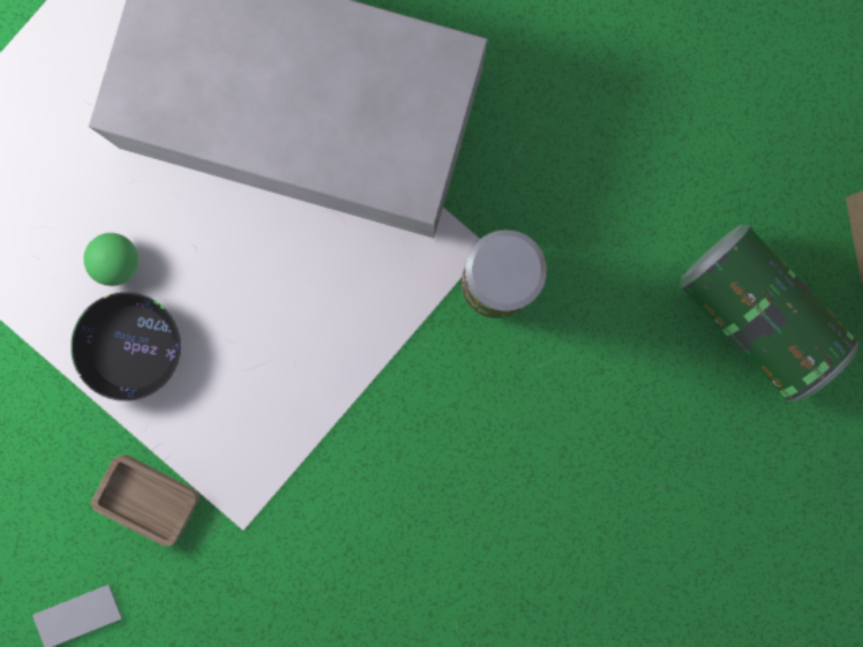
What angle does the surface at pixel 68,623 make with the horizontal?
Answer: 0°
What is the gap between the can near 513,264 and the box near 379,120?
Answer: 3 cm
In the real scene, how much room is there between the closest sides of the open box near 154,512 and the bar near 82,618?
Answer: 5 cm
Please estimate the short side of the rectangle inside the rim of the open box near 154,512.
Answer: 4 cm
